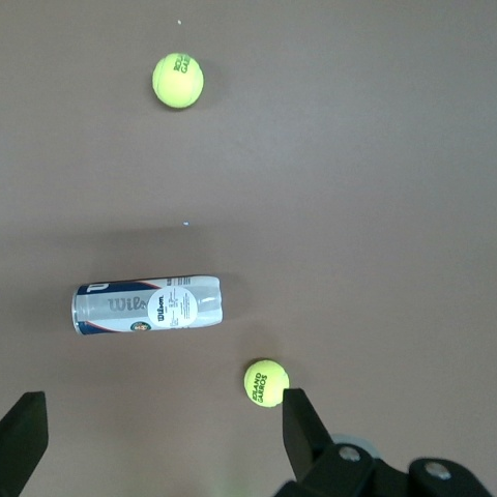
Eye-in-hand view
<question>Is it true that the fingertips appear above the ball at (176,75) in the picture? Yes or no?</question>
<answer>no</answer>
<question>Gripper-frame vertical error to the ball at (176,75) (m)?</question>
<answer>up by 0.24 m</answer>
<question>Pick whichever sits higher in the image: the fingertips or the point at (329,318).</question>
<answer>the point at (329,318)</answer>
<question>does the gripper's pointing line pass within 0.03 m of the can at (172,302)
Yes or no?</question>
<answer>no</answer>
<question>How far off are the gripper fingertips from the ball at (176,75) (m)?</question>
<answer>0.45 m</answer>
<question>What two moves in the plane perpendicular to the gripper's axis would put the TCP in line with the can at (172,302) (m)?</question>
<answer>left by 0.01 m, down by 0.06 m</answer>
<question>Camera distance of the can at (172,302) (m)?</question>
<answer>0.56 m</answer>
